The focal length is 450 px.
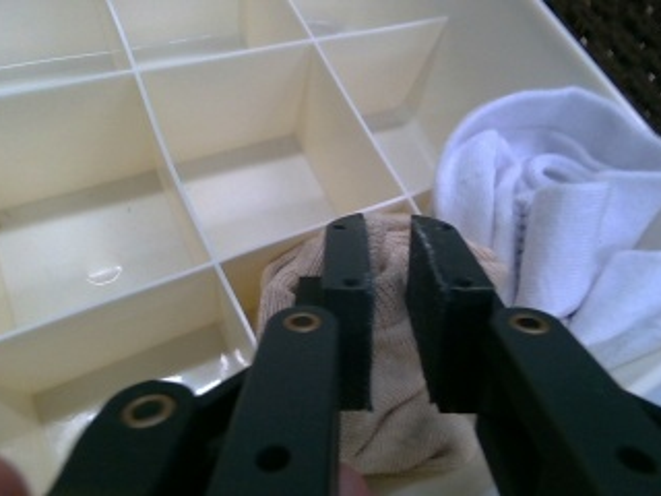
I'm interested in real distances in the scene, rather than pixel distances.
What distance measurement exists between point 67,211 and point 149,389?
0.118 metres

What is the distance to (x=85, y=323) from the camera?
103mm

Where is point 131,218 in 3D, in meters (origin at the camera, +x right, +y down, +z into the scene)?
(-0.069, -0.010, 0.158)

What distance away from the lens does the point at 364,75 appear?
6.83 inches

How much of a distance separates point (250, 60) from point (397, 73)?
67 millimetres

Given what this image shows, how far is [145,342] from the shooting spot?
132 millimetres

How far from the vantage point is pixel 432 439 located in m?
0.090

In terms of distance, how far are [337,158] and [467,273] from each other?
92 mm

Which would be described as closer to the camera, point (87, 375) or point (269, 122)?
point (87, 375)

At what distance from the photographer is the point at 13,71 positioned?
173mm

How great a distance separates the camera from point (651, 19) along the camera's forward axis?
17.1 centimetres

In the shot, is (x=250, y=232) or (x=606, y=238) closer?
(x=606, y=238)

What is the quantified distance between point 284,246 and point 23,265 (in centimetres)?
9.5

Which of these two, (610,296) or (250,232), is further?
(250,232)

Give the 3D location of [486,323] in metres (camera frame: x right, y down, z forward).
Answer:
(0.025, 0.012, 0.072)

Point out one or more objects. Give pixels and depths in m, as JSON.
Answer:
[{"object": "rolled beige sock", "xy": [391, 412], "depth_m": 0.090}, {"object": "rolled white sock", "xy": [567, 218], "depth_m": 0.103}]

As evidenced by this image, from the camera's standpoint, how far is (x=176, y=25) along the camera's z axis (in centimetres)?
18.9

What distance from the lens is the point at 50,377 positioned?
123 mm
